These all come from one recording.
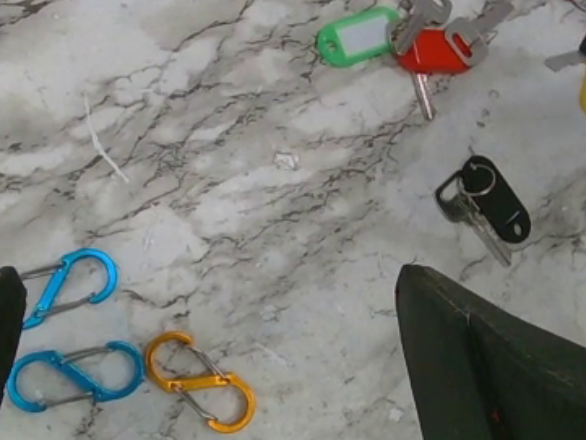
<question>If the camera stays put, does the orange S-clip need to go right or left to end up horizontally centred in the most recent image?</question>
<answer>right</answer>
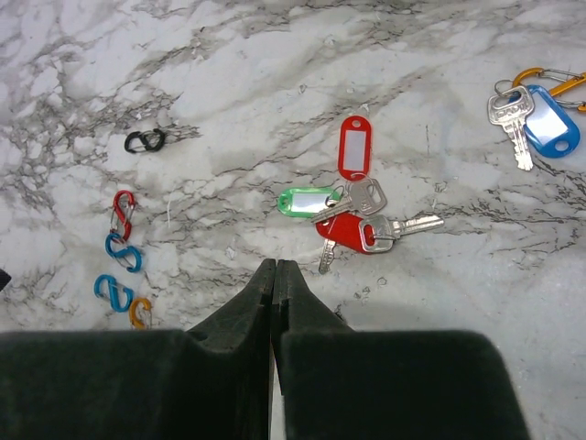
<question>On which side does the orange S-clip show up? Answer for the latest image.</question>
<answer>right</answer>
